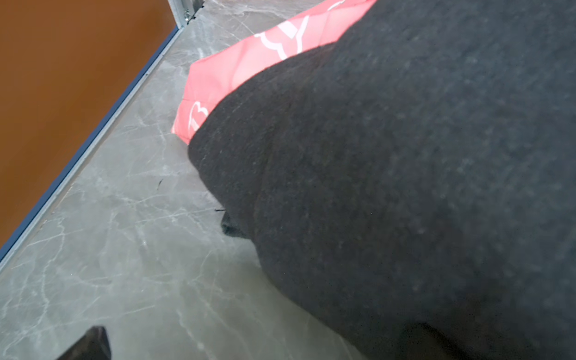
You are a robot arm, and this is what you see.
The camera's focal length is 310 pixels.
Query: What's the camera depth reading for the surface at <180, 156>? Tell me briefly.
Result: Maybe 25.4 cm.
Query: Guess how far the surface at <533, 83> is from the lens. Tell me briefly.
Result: Estimated at 6.9 cm.
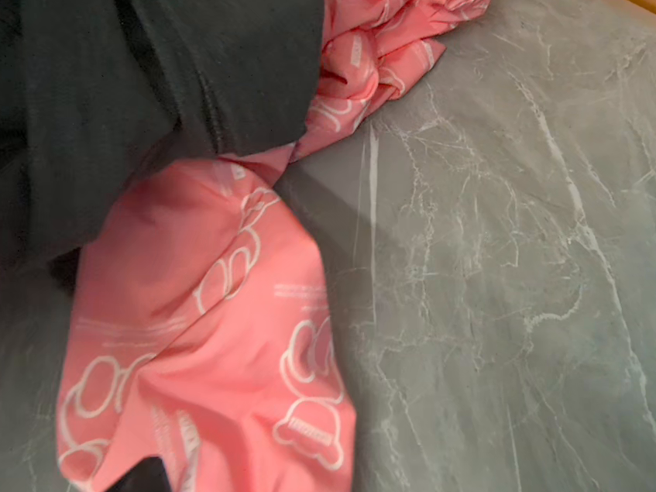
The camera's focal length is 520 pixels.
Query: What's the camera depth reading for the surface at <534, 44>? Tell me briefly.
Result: Maybe 37.6 cm.
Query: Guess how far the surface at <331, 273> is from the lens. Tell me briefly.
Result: Estimated at 30.7 cm.
